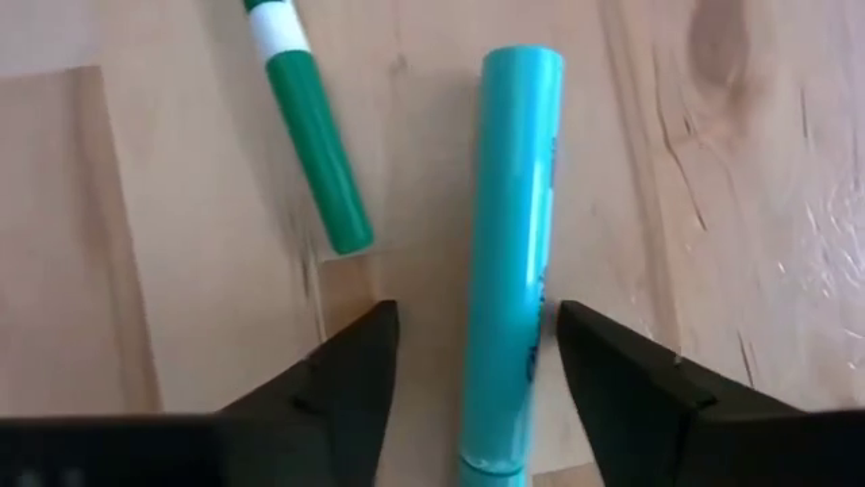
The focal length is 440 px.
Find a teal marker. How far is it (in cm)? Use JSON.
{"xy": [507, 257], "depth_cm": 7.3}
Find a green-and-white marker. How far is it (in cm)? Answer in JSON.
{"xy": [311, 129], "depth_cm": 7.6}
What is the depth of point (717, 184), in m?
0.090
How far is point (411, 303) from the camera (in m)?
0.084
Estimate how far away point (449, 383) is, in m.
0.087
